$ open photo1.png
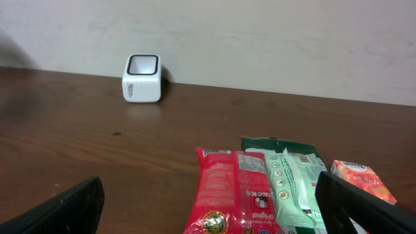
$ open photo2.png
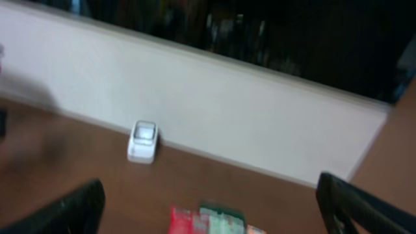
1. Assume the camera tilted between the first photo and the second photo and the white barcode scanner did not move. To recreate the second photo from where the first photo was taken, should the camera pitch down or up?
up
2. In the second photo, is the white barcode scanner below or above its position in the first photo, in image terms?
below
